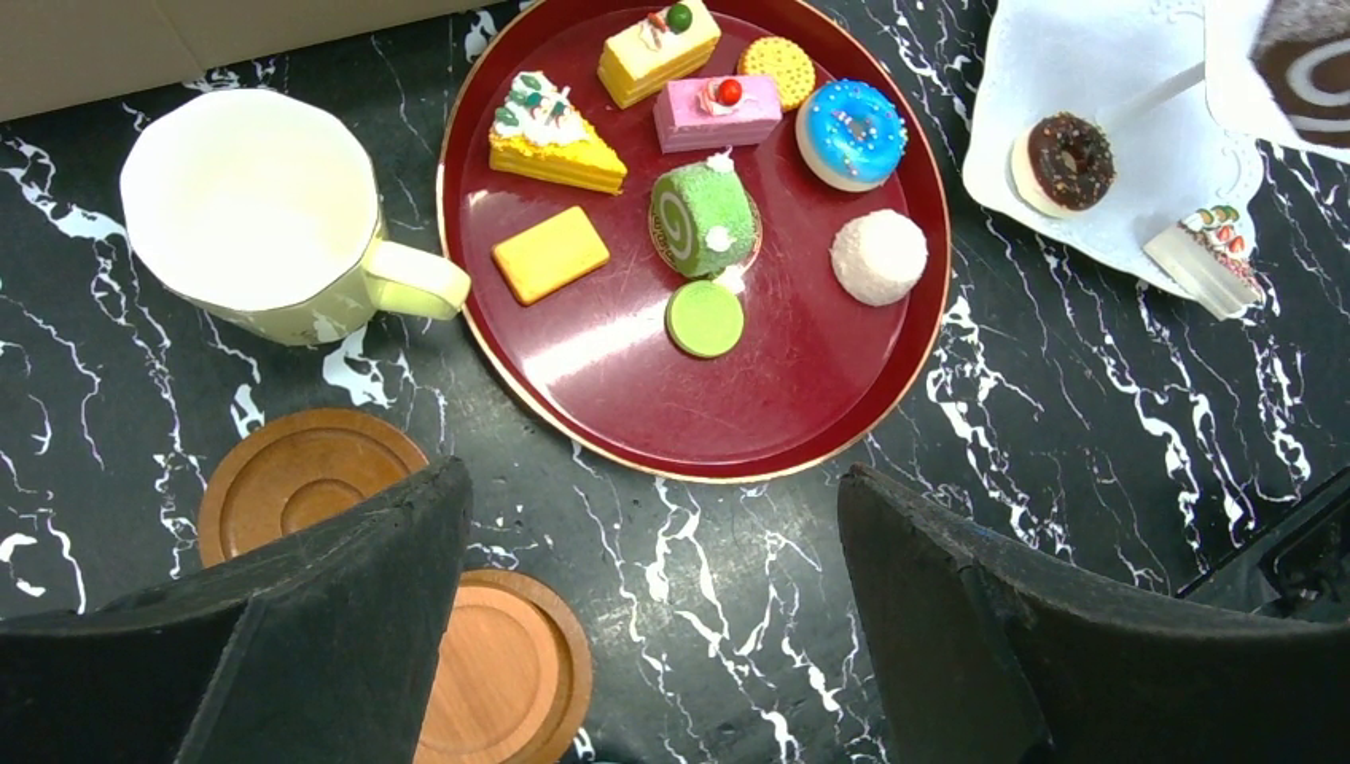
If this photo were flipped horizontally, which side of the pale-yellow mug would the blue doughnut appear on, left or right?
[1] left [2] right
[1] left
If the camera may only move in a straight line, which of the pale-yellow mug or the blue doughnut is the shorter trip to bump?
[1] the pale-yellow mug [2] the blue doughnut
[1] the pale-yellow mug
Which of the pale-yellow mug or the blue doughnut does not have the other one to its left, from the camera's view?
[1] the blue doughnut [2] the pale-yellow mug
[2] the pale-yellow mug
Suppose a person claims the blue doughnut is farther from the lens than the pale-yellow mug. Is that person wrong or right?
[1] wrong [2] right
[2] right
